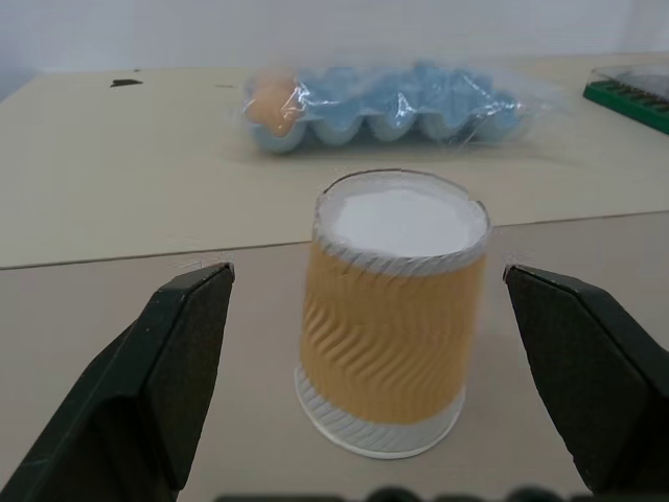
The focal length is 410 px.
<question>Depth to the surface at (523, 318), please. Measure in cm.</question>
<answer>9.4 centimeters</answer>
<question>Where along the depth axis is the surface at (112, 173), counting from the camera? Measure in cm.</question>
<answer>32.2 centimeters</answer>
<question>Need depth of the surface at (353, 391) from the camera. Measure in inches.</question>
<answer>5.3 inches</answer>
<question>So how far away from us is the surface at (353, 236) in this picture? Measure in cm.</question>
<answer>11.4 centimeters</answer>
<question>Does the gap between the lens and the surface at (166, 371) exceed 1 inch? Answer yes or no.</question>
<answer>yes</answer>
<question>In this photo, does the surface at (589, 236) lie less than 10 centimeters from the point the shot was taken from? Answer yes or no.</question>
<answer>no</answer>
